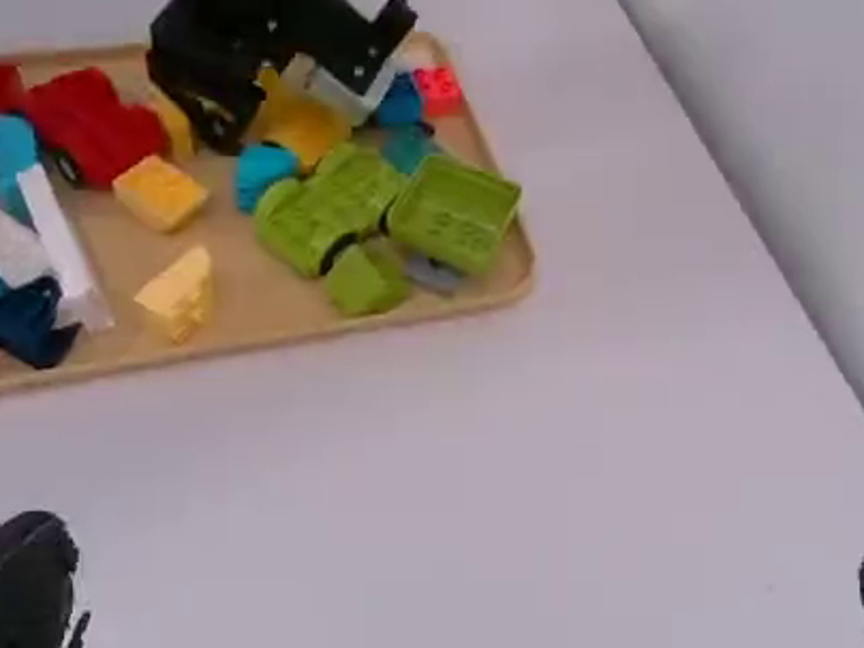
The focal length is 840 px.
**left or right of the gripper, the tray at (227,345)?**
left

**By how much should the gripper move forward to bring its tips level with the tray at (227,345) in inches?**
12.4 inches

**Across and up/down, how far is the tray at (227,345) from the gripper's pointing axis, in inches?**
left 5.2 inches, then down 6.8 inches

